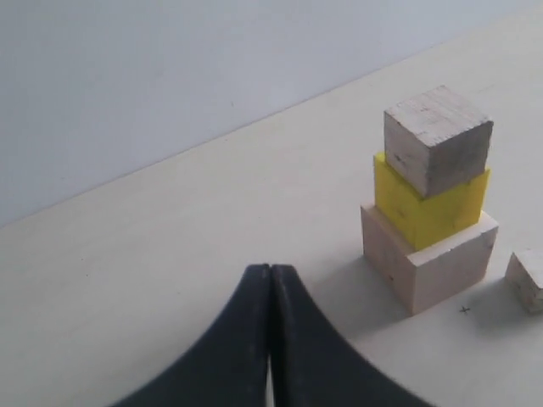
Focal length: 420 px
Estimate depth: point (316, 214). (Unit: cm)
48.9 cm
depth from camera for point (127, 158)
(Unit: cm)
59.0 cm
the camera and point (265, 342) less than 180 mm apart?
Yep
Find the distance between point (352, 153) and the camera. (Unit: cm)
55.2 cm
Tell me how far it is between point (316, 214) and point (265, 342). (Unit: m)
0.402 m
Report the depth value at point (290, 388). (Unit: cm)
6.3 cm
